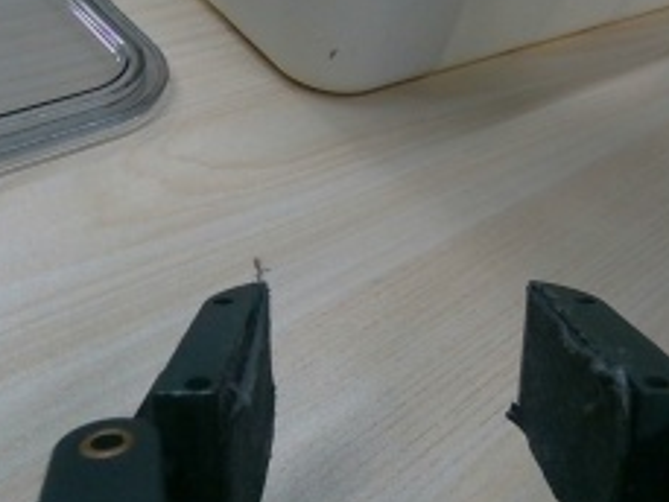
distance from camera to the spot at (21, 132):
0.181 meters
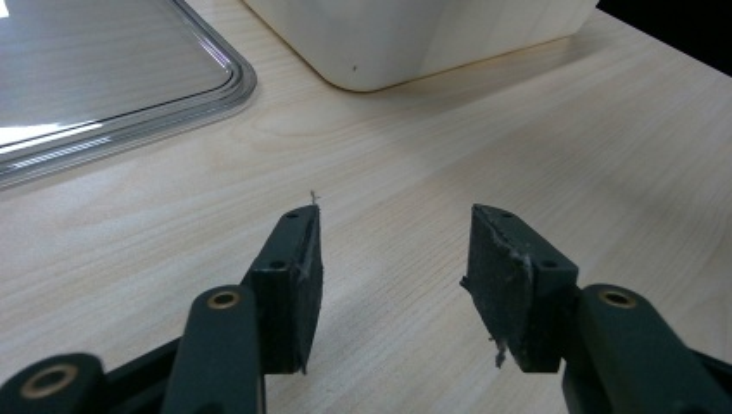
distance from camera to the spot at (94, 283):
0.122 meters
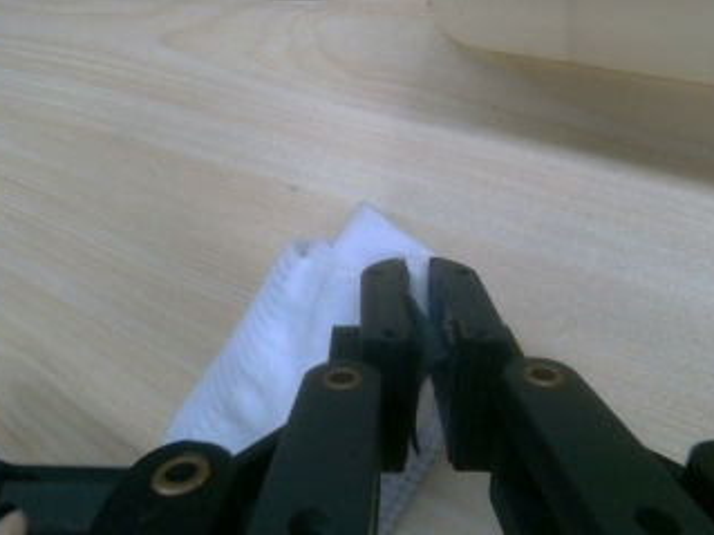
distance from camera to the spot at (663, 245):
0.135 meters
